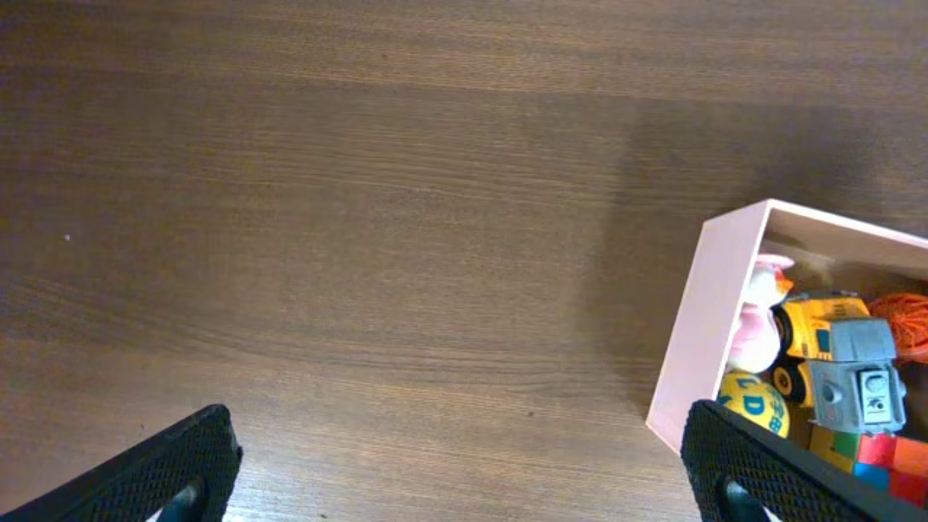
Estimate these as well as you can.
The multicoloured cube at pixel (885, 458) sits 40.8 cm from the gripper's fingertips.
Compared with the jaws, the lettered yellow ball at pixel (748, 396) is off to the right.
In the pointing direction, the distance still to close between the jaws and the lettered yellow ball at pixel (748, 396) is 19.6 cm.
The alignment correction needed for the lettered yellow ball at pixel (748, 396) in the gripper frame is 20.9 cm right and 16.9 cm down.
